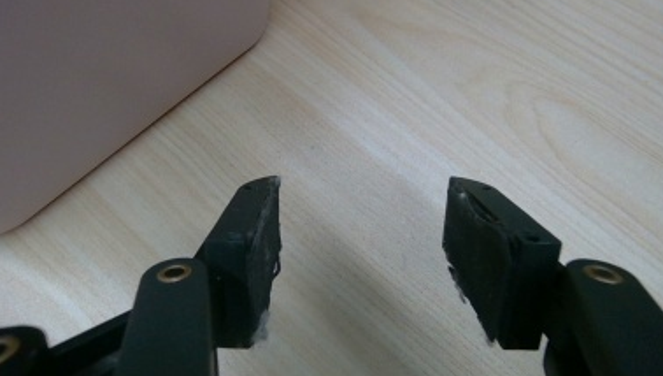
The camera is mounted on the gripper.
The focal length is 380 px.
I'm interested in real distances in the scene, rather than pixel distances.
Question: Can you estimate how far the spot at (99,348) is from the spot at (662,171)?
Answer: Approx. 202 mm.

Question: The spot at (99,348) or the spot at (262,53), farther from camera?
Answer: The spot at (262,53).

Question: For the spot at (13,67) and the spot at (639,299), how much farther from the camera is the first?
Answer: Approx. 30 mm.

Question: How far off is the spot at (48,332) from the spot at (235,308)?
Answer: Approx. 89 mm.

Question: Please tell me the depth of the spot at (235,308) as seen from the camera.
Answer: Approx. 75 mm.

